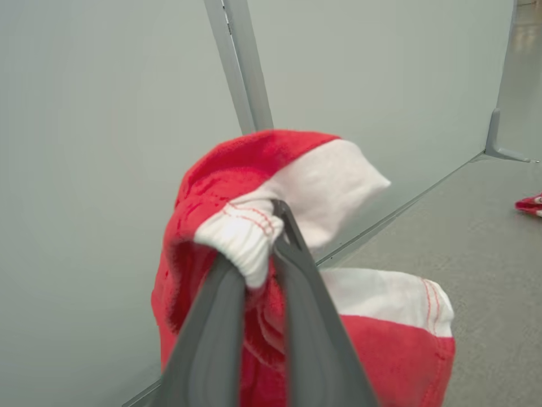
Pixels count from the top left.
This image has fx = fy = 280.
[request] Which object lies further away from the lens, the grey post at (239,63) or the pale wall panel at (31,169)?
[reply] The grey post.
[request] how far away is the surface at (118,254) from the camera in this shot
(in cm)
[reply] 46.7 cm.
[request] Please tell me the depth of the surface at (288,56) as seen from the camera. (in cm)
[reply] 46.1 cm.
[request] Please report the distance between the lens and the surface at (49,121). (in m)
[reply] 0.341 m.
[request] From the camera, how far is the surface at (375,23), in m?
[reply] 0.532 m.
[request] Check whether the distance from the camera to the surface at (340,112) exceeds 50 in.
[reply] No.
